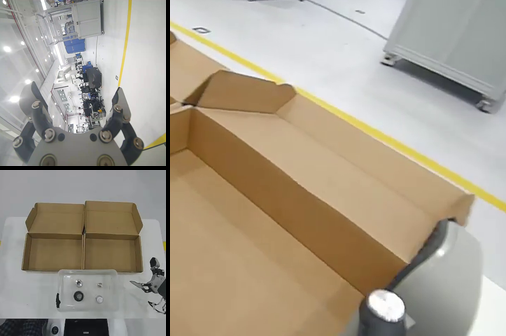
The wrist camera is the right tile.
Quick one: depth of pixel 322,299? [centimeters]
36.1 centimeters
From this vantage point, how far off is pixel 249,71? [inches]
86.6 inches
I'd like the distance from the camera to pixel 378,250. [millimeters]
363 millimeters
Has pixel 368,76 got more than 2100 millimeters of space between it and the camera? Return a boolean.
true
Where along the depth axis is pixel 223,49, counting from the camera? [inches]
94.0 inches
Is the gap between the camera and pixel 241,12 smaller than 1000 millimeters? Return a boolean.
false
